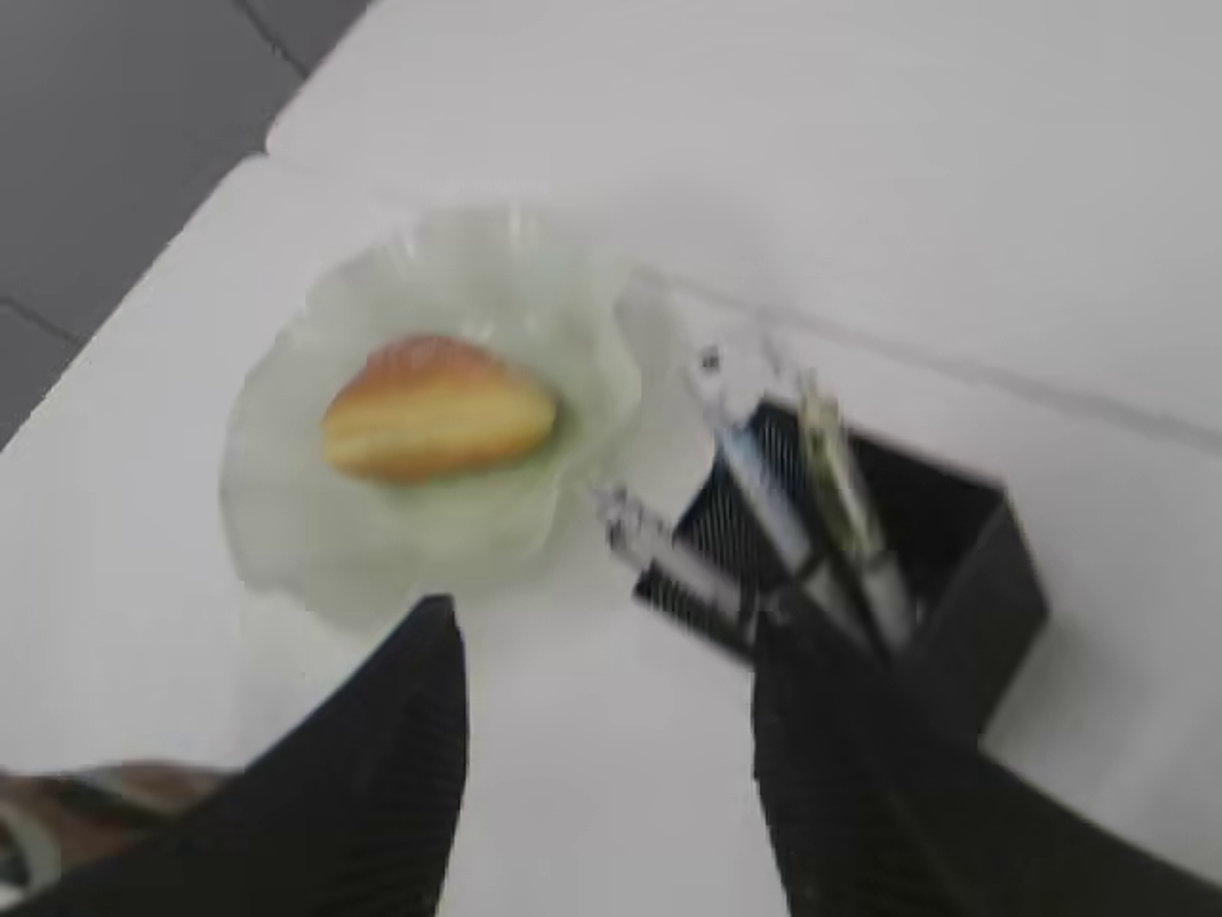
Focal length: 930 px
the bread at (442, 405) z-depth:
40 cm.
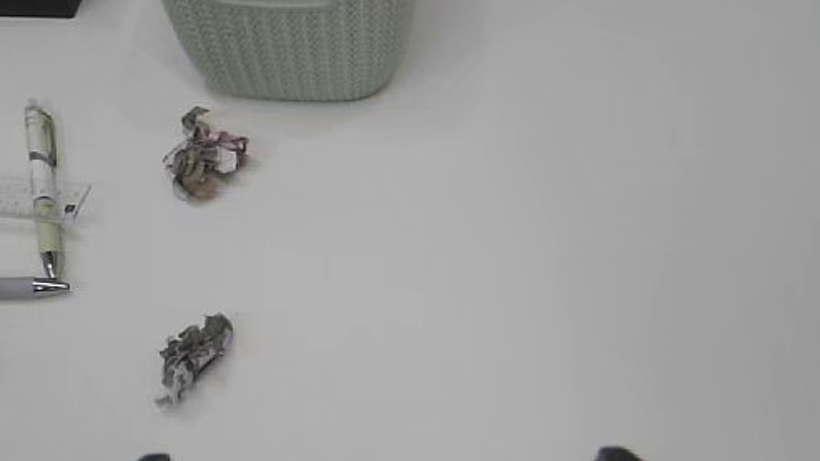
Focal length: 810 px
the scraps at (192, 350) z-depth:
39 cm.
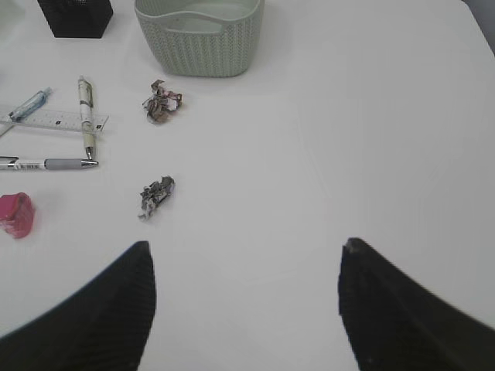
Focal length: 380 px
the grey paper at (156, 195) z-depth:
38 cm.
